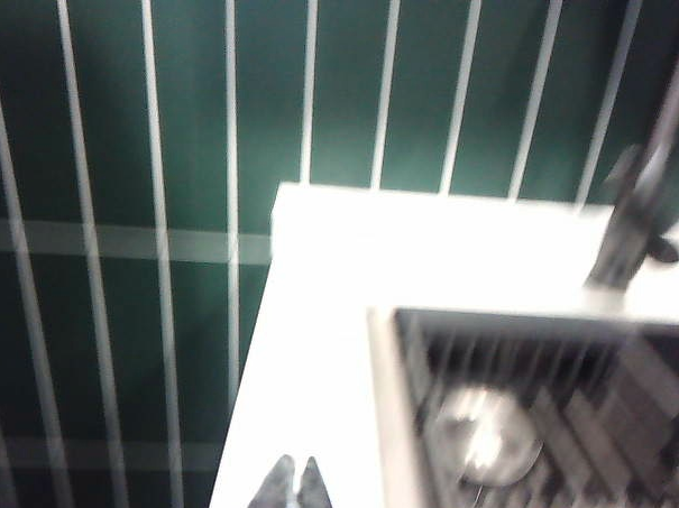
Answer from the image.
To bring the tool in line with the shiny drain at pixel (485, 431), nudge it right.
Along the gripper's pointing direction, the shiny drain at pixel (485, 431) lies ahead of the fingertips by 22.8cm.
